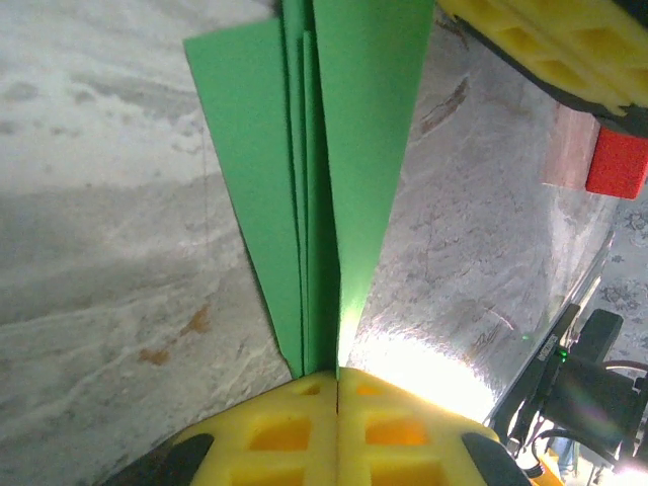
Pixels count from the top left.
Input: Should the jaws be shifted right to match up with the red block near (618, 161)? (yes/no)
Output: yes
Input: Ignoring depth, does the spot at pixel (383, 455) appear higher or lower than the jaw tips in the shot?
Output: lower
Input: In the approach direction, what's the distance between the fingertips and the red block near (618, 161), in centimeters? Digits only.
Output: 18.8
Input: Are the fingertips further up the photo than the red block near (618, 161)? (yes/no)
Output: no
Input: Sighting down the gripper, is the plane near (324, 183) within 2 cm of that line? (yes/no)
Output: no
